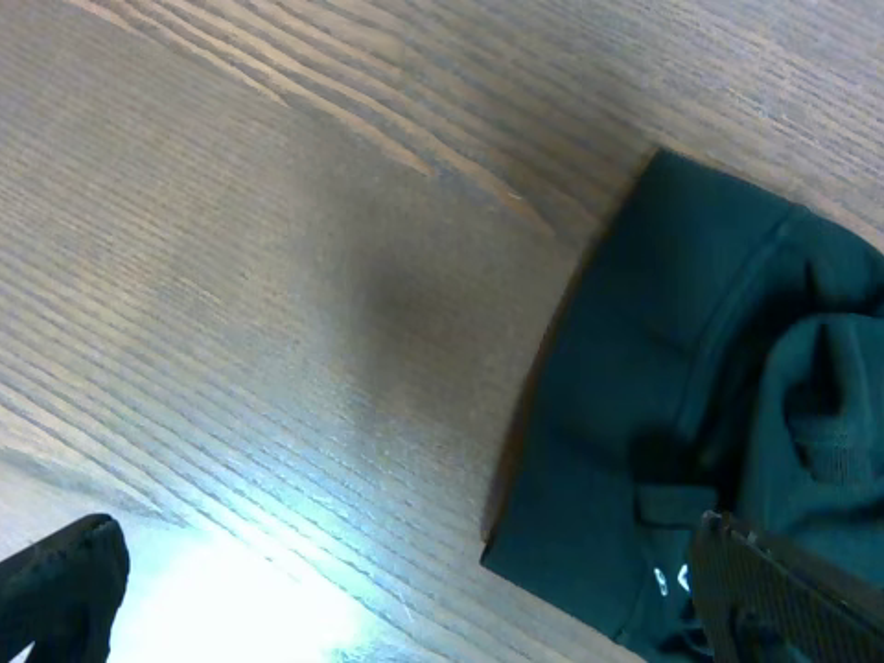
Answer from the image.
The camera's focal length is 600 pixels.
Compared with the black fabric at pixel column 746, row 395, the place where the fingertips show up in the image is lower.
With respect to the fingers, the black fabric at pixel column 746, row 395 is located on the right.
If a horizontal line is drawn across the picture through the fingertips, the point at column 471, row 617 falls below it.
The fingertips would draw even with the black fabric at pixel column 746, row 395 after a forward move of 13 cm.
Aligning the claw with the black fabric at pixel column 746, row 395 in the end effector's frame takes 14 cm to the right and 6 cm down.
